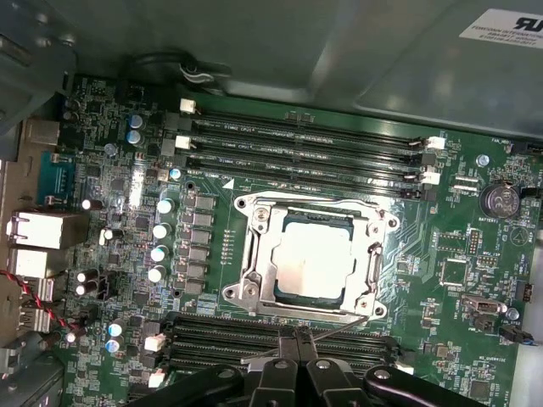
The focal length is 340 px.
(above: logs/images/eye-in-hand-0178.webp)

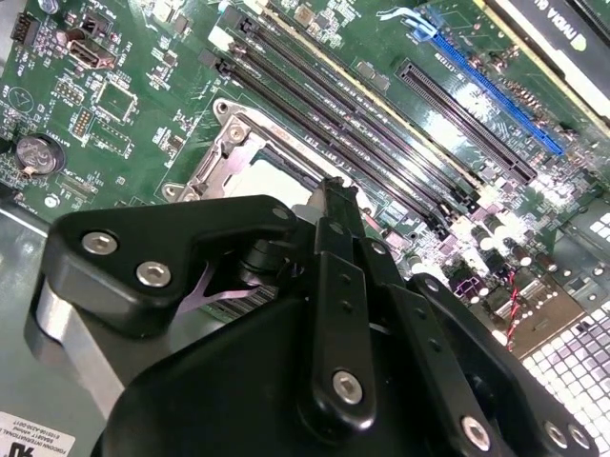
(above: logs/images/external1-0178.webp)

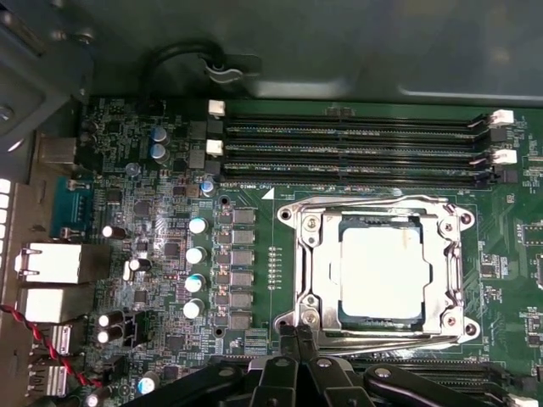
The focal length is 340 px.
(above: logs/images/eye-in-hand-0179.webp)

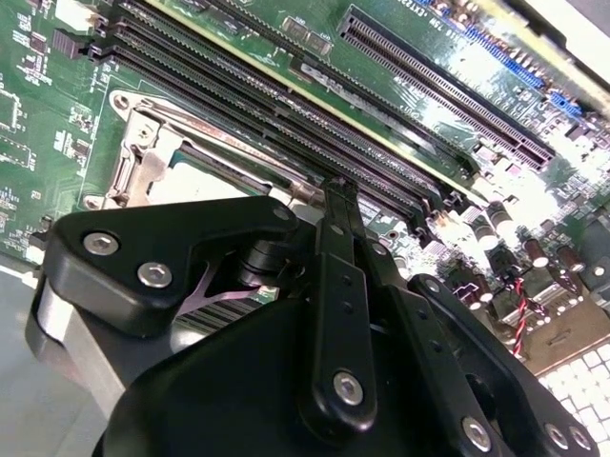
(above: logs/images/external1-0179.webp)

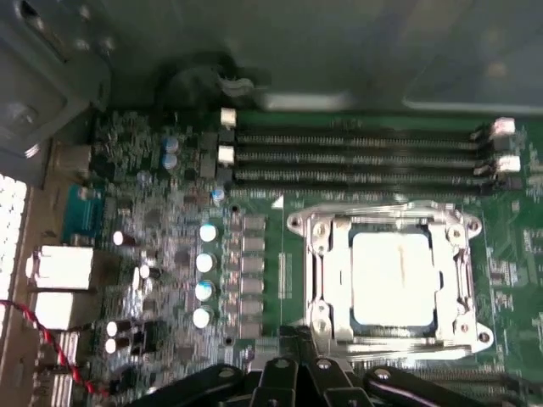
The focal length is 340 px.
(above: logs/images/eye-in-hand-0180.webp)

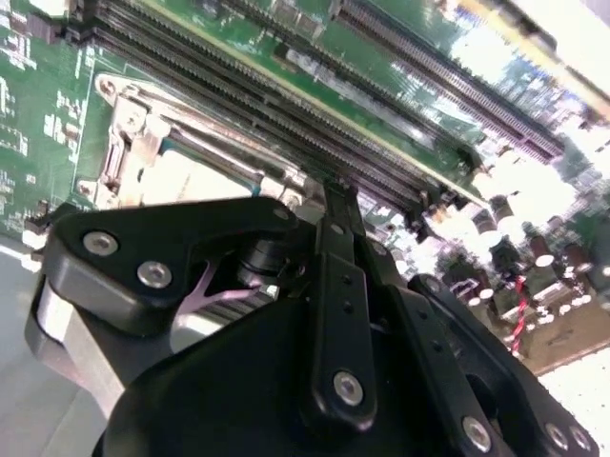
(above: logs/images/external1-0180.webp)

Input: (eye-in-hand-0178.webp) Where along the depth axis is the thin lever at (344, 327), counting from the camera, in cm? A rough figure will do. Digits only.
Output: 21
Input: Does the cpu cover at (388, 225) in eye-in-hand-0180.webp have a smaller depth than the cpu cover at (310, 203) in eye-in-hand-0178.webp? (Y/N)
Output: Y
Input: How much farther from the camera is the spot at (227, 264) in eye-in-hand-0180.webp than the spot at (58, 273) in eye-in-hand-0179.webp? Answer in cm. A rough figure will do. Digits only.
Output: 3
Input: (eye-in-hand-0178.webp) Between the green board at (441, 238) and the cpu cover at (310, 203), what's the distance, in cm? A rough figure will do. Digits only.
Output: 9
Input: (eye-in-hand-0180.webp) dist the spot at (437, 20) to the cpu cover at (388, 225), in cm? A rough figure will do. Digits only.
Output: 9
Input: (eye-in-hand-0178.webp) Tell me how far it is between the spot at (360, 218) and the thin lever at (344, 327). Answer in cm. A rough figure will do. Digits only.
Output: 7
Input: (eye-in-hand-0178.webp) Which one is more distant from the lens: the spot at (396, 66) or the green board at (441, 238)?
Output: green board at (441, 238)
